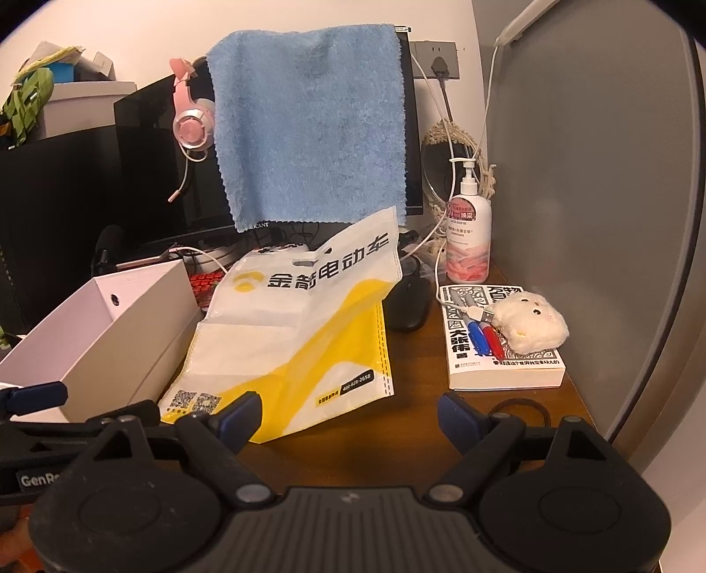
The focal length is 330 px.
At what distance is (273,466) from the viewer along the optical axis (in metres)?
0.263

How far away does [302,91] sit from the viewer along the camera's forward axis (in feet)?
1.434

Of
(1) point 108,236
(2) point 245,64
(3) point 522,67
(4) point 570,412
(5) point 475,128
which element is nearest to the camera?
(4) point 570,412

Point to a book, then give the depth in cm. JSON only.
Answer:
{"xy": [507, 375], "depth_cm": 29.2}

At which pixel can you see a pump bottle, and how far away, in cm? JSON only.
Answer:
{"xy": [468, 238], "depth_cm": 45.1}

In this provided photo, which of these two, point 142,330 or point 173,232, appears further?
point 173,232

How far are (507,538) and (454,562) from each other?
0.035 ft

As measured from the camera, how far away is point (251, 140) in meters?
0.480

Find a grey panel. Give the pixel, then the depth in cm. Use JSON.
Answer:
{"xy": [596, 221], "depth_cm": 24.0}

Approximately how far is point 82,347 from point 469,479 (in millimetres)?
577

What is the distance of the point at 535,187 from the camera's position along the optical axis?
1.187 feet

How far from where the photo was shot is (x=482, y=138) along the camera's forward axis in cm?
55.3

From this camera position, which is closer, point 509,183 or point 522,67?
point 522,67

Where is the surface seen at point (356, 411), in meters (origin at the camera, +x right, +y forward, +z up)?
(0.005, 0.309, -0.087)

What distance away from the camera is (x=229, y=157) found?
46.0 centimetres

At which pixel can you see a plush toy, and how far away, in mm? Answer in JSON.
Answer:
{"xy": [530, 323], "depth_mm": 293}

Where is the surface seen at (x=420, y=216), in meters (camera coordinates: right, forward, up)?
(0.135, 0.610, 0.203)

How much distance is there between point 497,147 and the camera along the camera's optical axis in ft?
1.497

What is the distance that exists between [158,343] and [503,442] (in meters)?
0.393

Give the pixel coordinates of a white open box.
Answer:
(101,335)

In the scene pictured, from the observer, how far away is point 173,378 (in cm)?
37.6

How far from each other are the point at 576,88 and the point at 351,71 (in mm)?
359
